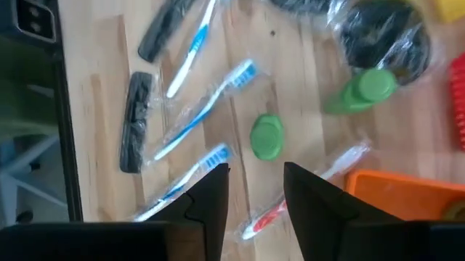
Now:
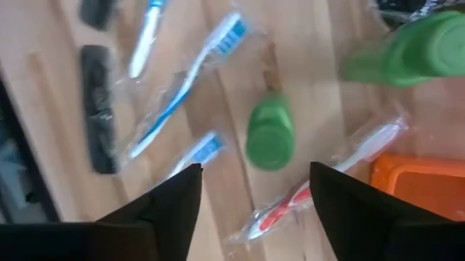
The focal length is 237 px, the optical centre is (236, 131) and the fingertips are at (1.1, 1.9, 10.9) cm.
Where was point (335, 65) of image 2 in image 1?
[319, 102]
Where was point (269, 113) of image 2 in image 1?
[268, 120]
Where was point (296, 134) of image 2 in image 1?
[288, 153]
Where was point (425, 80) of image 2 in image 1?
[367, 106]
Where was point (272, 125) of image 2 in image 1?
[269, 124]
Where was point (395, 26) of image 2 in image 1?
[354, 75]
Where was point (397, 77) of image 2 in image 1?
[350, 105]
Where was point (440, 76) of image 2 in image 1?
[370, 101]
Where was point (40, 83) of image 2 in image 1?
[95, 95]
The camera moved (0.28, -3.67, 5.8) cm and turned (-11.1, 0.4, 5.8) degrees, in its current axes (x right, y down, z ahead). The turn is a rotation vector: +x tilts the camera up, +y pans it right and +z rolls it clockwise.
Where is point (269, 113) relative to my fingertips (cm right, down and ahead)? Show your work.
In image 1: (268, 120)
Lens distortion: small
With the camera's turn undone = (268, 120) rotated by (11.1, -0.4, -5.8) degrees = (264, 70)
Shift in y = 70 − 113 = -43 px
Pixels from centre = 70 − 131 = -61 px
Depth = (focal length × move down − pixels from centre × move ahead) ÷ shift = (237 × (-3.67) − (-61) × 5.8) ÷ (-43) = (-869.79 − (-353.8)) ÷ (-43) = -515.99 ÷ (-43) = 12.0 cm
Right of the camera = (x − centre x) × depth ÷ focal length = (269 − 236) × 12.0 ÷ 237 = 1.7 cm
Down from the camera = (y − centre y) × depth ÷ focal length = (113 − 131) × 12.0 ÷ 237 = -0.9 cm
From the fingertips = (right, down, depth) − fingertips = (1.7, -0.9, 12.0) − (1.1, 1.9, 10.9) = (0.6, -2.8, 1.1) cm
Would closing now pinch that exact spot? no
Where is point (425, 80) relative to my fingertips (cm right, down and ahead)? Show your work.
In image 1: (367, 106)
Lens distortion: small
With the camera's turn undone = (367, 106) rotated by (11.1, -0.4, -5.8) degrees = (365, 44)
Shift in x = 365 − 425 = -60 px
Pixels from centre = 365 − 236 = 129 px
Depth = (focal length × move right − pixels from centre × move ahead) ÷ shift = (237 × 0.28 − 129 × 5.8) ÷ (-60) = (66.36 − 748.2) ÷ (-60) = -681.84 ÷ (-60) = 11.4 cm
Right of the camera = (x − centre x) × depth ÷ focal length = (425 − 236) × 11.4 ÷ 237 = 9.1 cm
Down from the camera = (y − centre y) × depth ÷ focal length = (80 − 131) × 11.4 ÷ 237 = -2.5 cm
From the fingertips = (right, down, depth) − fingertips = (9.1, -2.5, 11.4) − (1.1, 1.9, 10.9) = (8.0, -4.4, 0.5) cm
Would closing now pinch that exact spot? no
